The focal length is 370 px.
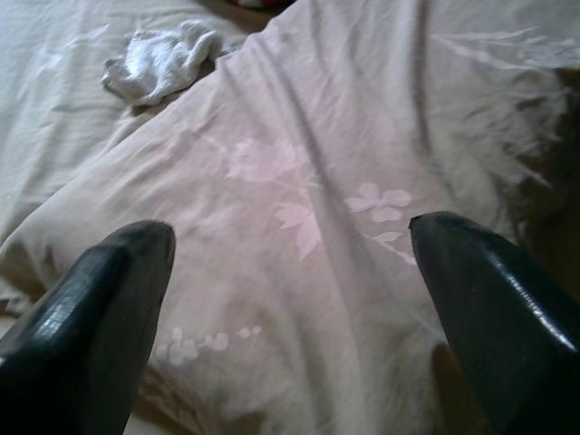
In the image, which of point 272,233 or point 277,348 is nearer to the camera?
point 277,348

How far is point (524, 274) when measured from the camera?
0.07m

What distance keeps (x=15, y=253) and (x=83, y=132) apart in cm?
20.2

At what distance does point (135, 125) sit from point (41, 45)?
23.8 cm

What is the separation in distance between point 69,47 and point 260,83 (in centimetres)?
38.8

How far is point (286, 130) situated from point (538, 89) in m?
0.22

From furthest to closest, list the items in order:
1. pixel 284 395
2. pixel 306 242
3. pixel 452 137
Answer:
pixel 452 137 → pixel 306 242 → pixel 284 395

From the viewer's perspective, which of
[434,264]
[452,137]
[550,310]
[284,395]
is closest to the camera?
[550,310]

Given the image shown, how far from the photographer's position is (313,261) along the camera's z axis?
21.9cm

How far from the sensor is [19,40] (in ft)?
1.80

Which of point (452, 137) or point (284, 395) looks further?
point (452, 137)

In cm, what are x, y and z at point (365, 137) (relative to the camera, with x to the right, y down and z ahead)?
(6.4, -6.3, 29.2)

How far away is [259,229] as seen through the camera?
9.59 inches

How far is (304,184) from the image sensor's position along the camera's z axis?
25.8 cm

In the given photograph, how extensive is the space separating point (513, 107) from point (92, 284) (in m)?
0.34

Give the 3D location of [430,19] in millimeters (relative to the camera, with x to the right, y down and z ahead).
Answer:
(150, -203, 372)

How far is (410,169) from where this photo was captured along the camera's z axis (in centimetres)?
26.7

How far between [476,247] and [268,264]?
0.532ft

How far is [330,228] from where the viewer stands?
0.23 metres

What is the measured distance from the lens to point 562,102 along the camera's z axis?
0.958 feet

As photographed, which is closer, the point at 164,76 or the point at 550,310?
the point at 550,310

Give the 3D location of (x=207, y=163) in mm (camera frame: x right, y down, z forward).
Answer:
(-63, -41, 289)

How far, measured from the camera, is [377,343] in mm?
176
